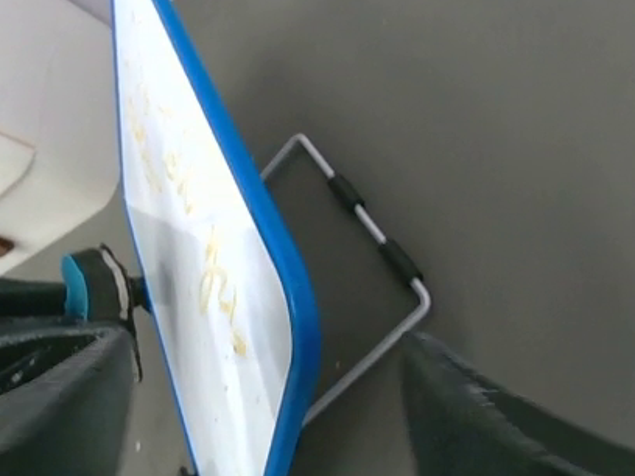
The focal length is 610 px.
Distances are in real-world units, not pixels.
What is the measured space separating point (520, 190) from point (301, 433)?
0.524 feet

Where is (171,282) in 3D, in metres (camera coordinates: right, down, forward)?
(-0.072, 0.022, 0.299)

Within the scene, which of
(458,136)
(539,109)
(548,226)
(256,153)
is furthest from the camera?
(256,153)

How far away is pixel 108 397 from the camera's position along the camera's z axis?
121 millimetres

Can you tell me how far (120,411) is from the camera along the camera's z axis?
13.1cm

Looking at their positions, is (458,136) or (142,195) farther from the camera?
(142,195)

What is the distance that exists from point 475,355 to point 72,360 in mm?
191

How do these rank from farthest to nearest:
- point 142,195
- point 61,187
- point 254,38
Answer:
point 61,187 → point 254,38 → point 142,195

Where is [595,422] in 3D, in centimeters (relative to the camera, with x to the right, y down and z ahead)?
(10.3, 6.8, 22.8)

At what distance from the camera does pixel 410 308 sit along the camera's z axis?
0.293 m

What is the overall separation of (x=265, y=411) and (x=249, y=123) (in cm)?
28.3

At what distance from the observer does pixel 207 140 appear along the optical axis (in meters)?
0.189

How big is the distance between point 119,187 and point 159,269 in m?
0.217

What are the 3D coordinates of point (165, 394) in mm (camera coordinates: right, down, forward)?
(-99, 102, 389)

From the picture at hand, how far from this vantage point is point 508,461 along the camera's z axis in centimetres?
8.1

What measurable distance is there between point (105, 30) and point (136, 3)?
0.345 metres

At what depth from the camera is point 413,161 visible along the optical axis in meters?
0.322

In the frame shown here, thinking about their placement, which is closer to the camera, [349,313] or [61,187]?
[349,313]

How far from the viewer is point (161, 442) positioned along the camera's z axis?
0.376m

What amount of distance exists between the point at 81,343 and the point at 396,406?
14.5 cm

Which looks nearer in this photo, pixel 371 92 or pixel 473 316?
pixel 473 316

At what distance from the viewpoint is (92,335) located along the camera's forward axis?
0.261m

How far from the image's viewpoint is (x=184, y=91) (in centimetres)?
20.7
